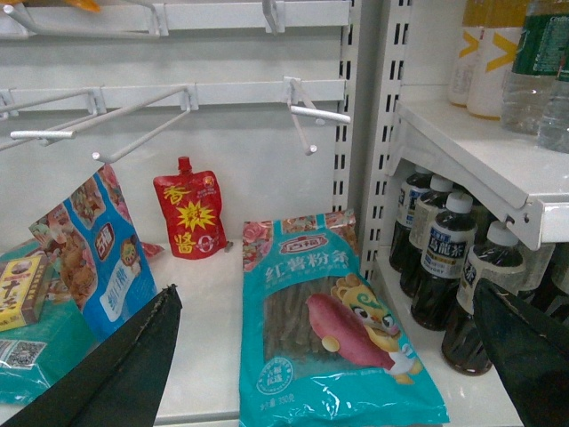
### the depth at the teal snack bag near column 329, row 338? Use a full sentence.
Along the camera's viewing axis, the teal snack bag near column 329, row 338 is 39.3 cm out.

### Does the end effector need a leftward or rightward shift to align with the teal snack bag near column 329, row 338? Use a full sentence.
To line up with the teal snack bag near column 329, row 338, the gripper must shift right.

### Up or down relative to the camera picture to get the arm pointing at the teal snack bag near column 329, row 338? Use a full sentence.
In the camera picture, the jaws need to travel toward the teal snack bag near column 329, row 338 by going down.

